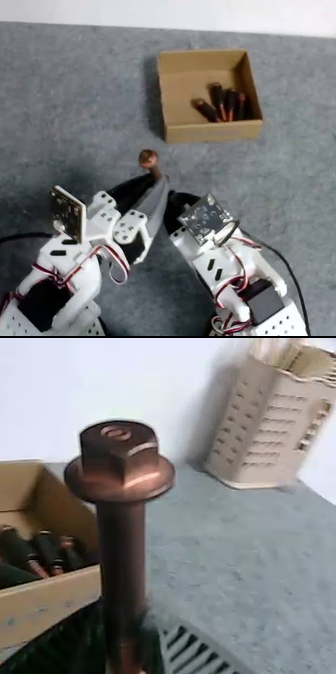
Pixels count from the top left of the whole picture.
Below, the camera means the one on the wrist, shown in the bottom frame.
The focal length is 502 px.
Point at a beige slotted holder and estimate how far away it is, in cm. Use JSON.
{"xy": [274, 413], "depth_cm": 62.2}
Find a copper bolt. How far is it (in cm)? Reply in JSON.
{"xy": [117, 558], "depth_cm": 11.0}
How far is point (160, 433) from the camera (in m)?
0.647
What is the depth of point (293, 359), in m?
0.656
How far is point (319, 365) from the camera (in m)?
0.641
